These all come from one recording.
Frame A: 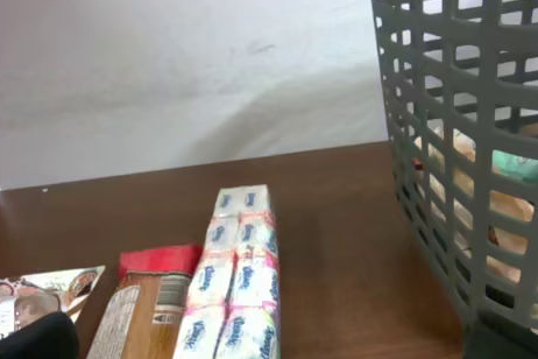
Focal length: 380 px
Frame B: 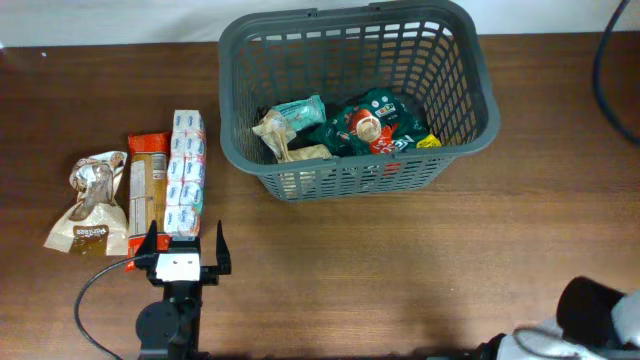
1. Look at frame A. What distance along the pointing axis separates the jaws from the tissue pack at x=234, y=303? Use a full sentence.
The remaining forward travel before the fingers are even with the tissue pack at x=234, y=303 is 5.3in.
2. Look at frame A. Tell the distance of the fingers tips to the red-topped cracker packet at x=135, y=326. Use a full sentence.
The straight-line distance between the gripper tips and the red-topped cracker packet at x=135, y=326 is 9.5in.
